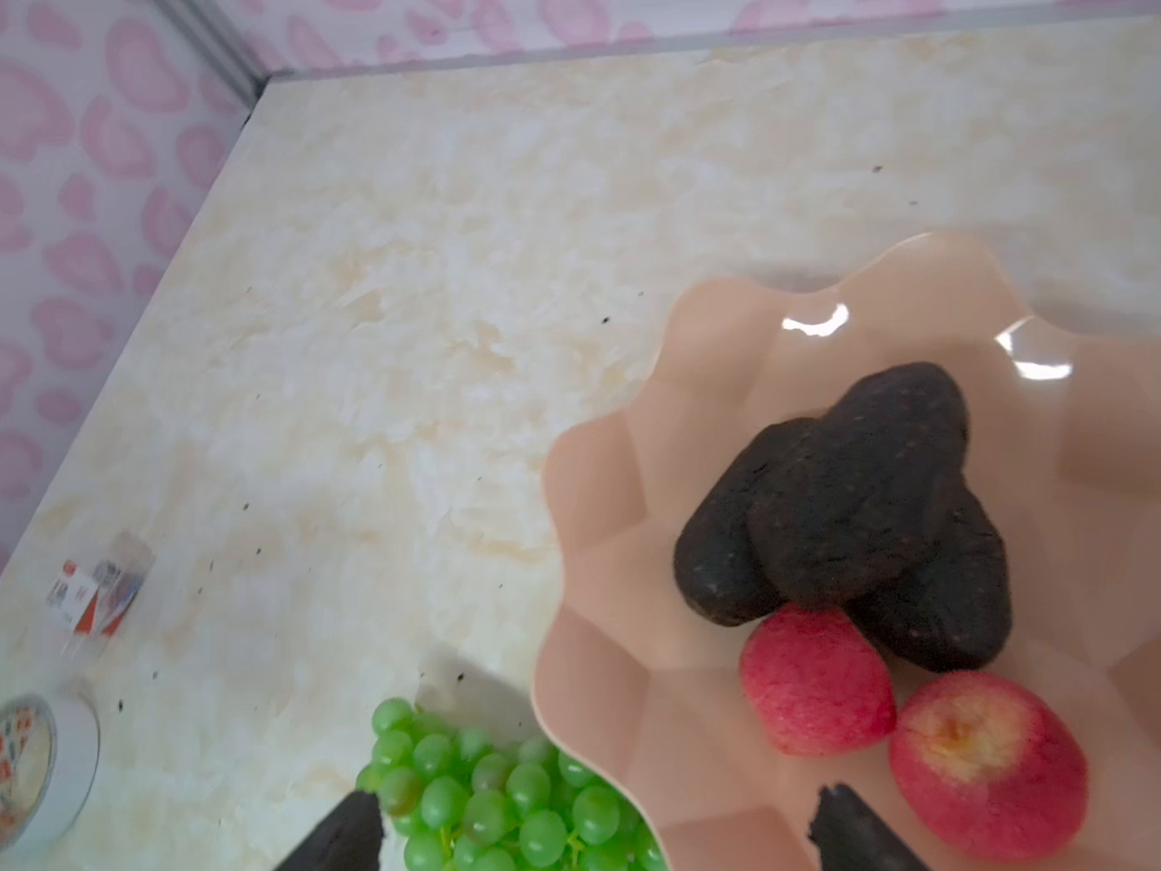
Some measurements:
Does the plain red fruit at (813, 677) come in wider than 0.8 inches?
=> Yes.
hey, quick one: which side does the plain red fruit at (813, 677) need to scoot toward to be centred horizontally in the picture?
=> Left.
